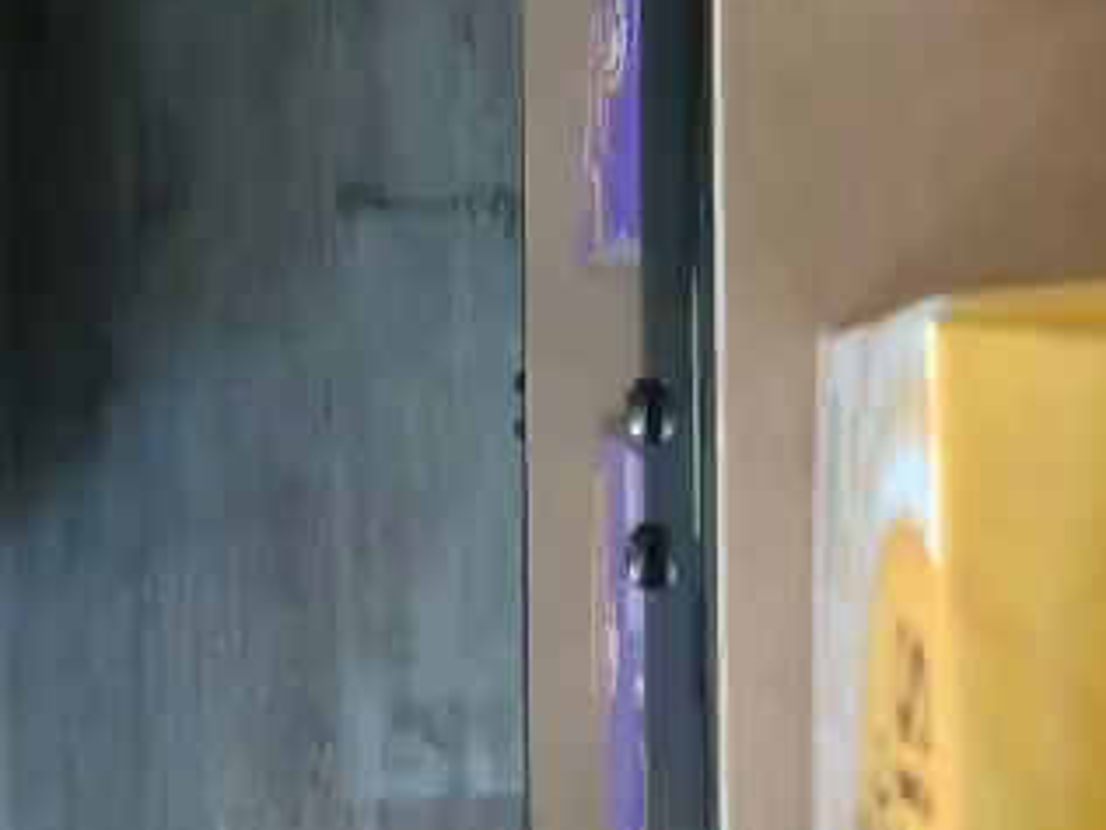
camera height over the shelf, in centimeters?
25.2
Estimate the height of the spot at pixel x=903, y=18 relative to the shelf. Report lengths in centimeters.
0.0
